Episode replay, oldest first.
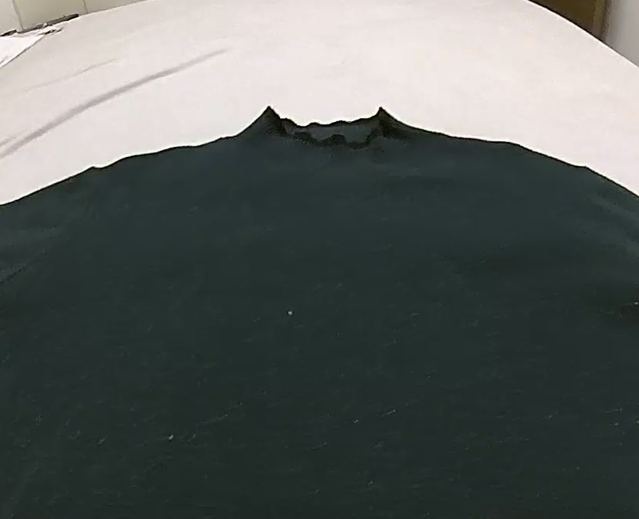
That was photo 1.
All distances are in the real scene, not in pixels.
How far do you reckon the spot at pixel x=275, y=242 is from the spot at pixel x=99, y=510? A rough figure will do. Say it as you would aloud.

sixteen centimetres

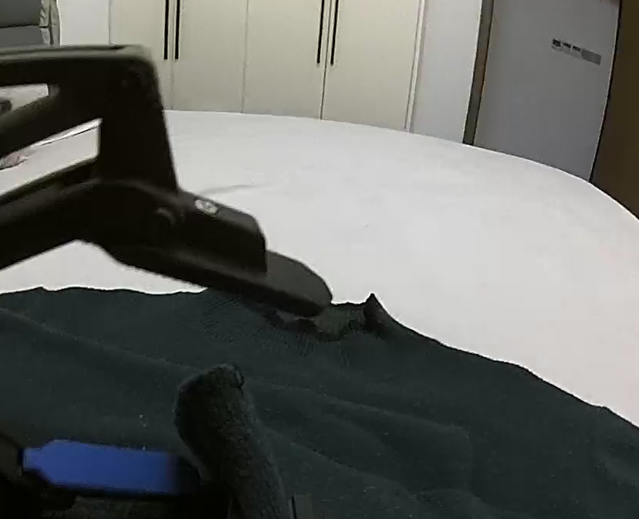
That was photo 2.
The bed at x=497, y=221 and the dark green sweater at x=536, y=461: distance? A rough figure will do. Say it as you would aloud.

forty-seven centimetres

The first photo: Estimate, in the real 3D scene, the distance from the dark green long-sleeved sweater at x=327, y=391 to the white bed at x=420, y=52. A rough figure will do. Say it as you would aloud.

fifty-three centimetres

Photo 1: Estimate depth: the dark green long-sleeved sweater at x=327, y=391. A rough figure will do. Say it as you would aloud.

nineteen centimetres

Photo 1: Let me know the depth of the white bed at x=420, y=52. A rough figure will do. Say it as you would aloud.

fifty-eight centimetres

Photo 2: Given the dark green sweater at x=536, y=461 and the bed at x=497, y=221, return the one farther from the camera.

the bed

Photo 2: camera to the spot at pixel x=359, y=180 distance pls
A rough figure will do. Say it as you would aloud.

seventy-two centimetres

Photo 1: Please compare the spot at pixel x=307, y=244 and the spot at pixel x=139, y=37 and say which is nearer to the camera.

the spot at pixel x=307, y=244

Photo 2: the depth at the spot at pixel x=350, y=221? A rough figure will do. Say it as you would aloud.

fifty-four centimetres

